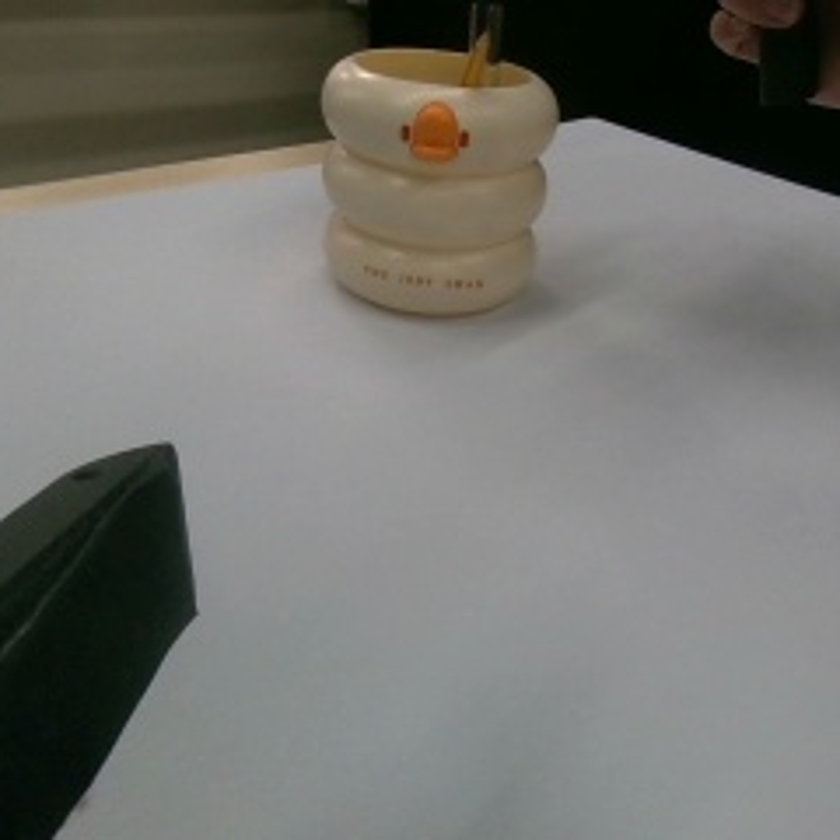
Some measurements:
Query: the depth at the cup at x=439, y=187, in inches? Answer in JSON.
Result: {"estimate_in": 12.3}
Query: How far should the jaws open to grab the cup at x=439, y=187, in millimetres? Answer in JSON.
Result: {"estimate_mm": 97}
